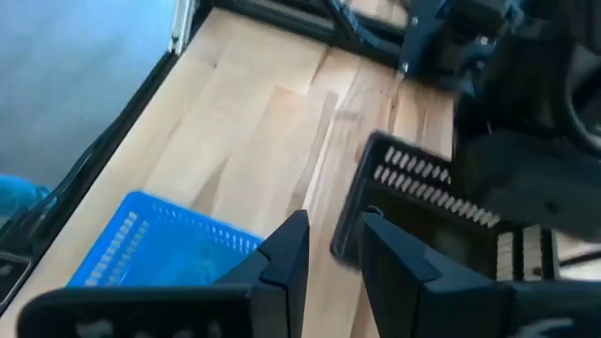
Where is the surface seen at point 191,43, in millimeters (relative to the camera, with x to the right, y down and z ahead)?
(-167, -183, 439)

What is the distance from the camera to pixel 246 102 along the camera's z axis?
0.41m

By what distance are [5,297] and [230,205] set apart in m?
0.21

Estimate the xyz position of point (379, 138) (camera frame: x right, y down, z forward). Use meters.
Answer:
(0.066, -0.028, 0.272)

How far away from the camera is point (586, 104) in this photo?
0.16 metres

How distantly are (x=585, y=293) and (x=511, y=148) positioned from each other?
15.9cm

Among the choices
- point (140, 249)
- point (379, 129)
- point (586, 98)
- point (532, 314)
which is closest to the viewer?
point (532, 314)

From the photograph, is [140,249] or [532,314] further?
[140,249]

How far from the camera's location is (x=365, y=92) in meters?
0.45

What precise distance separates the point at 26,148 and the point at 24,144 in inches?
0.91

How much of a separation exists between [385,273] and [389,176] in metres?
0.23

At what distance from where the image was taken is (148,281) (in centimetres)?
29.6

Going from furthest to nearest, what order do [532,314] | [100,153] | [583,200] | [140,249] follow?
[100,153] > [140,249] > [583,200] > [532,314]

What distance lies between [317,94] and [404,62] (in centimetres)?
14.1

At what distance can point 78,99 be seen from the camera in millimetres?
1276

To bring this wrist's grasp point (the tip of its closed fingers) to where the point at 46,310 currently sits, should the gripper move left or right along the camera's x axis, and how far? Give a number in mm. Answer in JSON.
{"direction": "left", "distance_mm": 40}

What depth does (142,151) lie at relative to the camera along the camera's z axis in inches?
14.04

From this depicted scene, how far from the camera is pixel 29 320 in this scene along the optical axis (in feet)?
0.12

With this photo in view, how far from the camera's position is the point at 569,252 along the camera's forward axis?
1.245 ft

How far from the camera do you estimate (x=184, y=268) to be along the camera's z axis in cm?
30.5

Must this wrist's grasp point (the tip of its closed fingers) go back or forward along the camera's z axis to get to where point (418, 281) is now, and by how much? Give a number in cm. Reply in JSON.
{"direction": "back", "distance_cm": 4.8}

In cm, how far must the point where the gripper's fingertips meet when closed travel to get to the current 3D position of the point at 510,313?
7.2

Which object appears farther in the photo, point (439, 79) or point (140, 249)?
point (439, 79)

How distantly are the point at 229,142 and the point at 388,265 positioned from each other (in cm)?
32.9

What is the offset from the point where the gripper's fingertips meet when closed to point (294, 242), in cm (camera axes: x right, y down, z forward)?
(-1.3, 0.0, -3.2)

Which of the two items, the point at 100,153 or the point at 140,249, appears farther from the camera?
the point at 100,153

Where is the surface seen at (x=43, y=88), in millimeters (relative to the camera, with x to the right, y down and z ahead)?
(-1110, -342, 1274)
